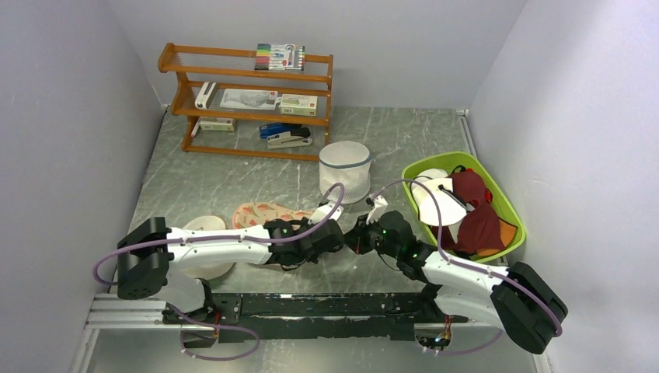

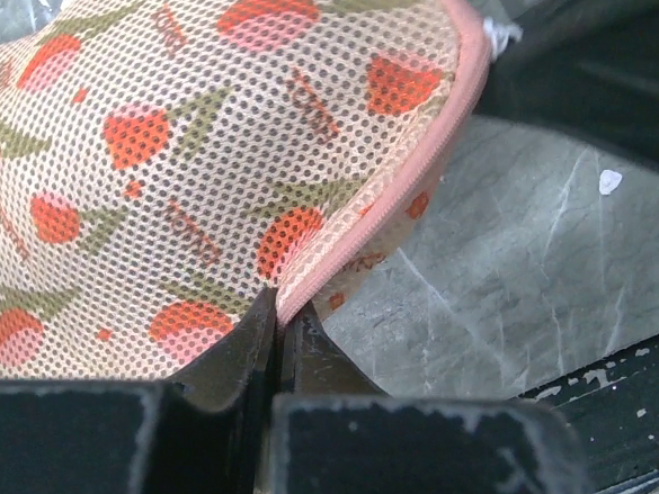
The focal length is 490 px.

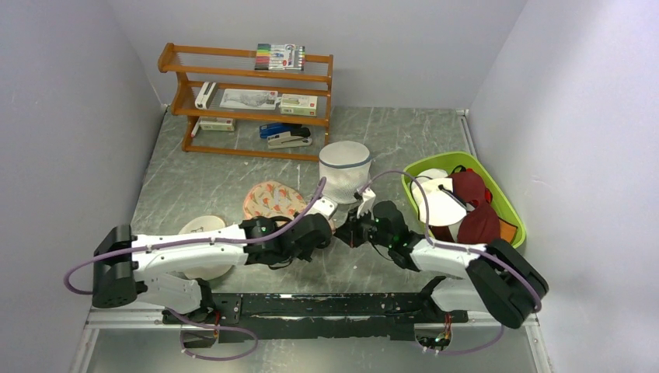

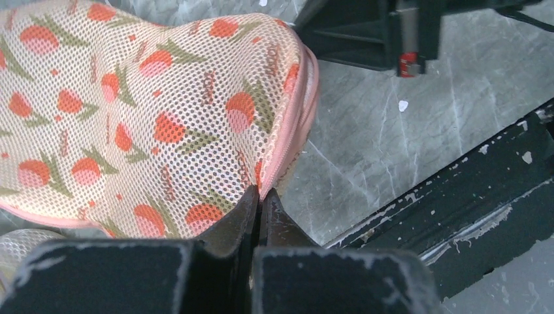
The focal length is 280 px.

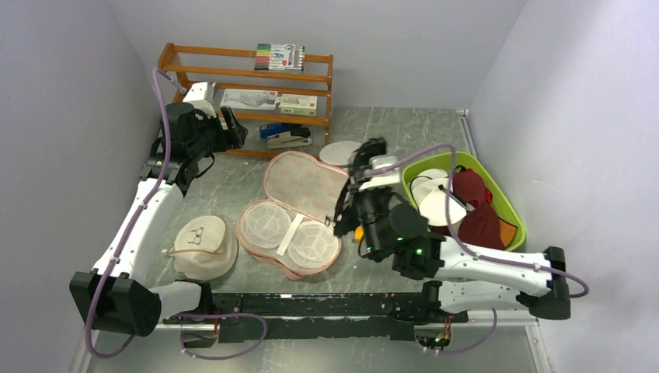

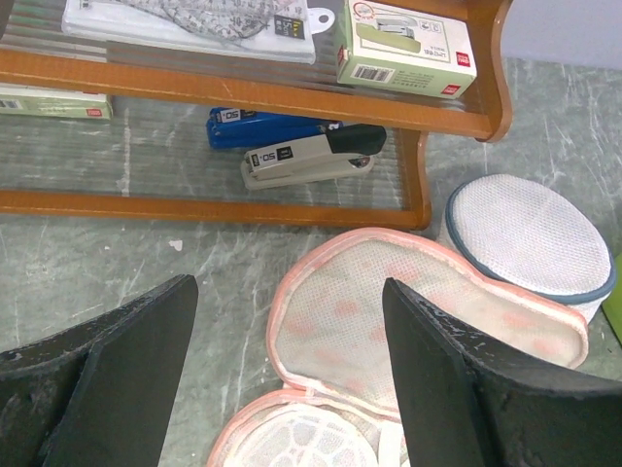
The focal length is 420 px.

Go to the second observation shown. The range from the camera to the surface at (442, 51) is 0.129 m.
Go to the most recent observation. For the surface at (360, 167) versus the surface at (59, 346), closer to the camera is the surface at (59, 346).
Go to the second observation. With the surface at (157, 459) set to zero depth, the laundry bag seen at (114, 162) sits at 0.111 m.
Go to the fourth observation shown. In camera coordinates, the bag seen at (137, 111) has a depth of 0.181 m.
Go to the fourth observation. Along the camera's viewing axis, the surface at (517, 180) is 0.267 m out.
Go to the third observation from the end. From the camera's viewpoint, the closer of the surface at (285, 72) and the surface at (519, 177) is the surface at (285, 72).
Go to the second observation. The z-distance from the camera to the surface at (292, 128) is 0.138 m.
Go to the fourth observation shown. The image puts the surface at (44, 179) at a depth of 0.214 m.
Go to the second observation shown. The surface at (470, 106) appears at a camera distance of 0.129 m.
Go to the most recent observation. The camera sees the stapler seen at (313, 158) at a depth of 0.418 m.
